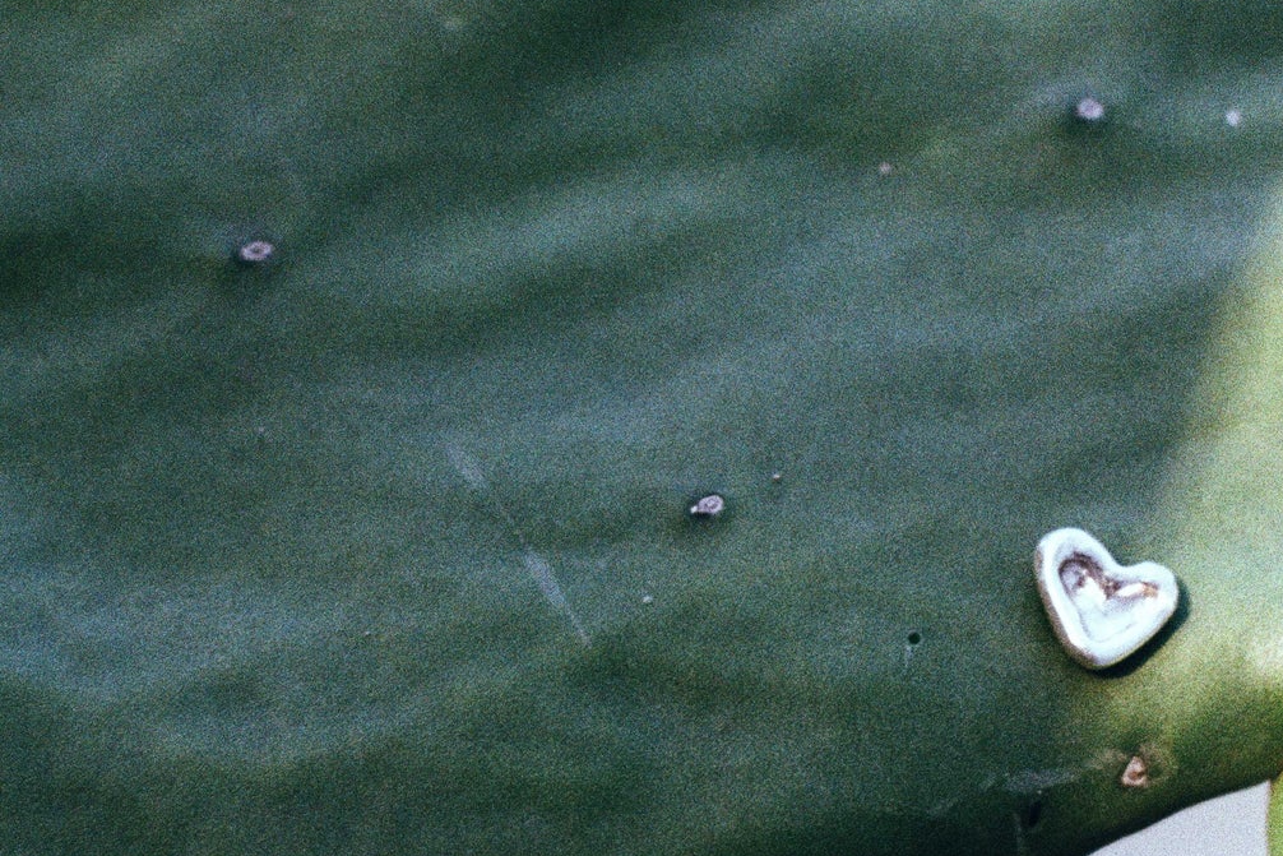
Edge to edge, how wide is the heart-shaped earring seen at 1099,597?
1.0 centimeters
